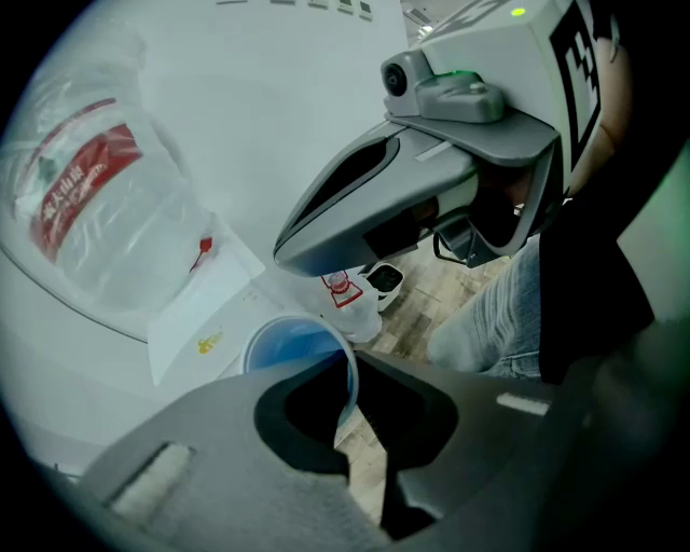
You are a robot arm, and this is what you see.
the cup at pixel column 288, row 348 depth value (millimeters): 108
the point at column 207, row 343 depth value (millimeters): 195
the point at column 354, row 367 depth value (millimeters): 79
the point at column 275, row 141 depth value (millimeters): 359
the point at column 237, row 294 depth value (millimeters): 212
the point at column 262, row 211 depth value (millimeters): 438
